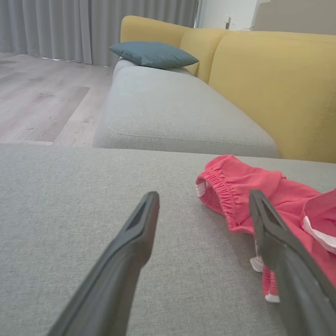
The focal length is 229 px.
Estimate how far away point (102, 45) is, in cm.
311.7
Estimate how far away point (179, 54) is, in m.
1.62
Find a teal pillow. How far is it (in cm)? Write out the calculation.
Position in the image: (153, 54)
Endpoints: (109, 47), (198, 61)
Span in pixels = sqrt((198 - 109)^2 + (61 - 47)^2) = 90 px
Actual span: about 65.5 cm
Distance from the camera = focal length * actual span / span in pixels = 229 * 65.5 / 90 = 166.7 cm
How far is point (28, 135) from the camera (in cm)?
113.0
